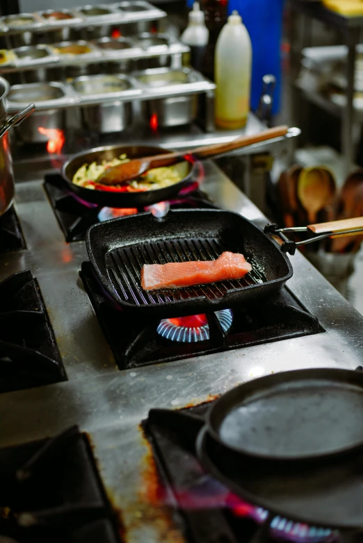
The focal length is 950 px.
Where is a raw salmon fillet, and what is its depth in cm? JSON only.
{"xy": [194, 272], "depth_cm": 129.5}
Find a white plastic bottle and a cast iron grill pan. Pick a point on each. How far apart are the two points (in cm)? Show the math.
White plastic bottle: pixel (232, 73), depth ≈ 177.4 cm
Cast iron grill pan: pixel (183, 246), depth ≈ 139.9 cm
Offset in the image plane ≈ 34.4 cm
Depth offset = 177.4 - 139.9 = 37.5 cm
Distance = √(offset in the image plane² + depth offset²) = √(34.4² + 37.5²) = 50.9 cm
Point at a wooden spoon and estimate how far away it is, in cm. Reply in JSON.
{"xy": [176, 157], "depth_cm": 157.7}
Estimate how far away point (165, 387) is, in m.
1.155
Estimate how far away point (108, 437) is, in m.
1.095
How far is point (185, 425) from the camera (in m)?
1.066
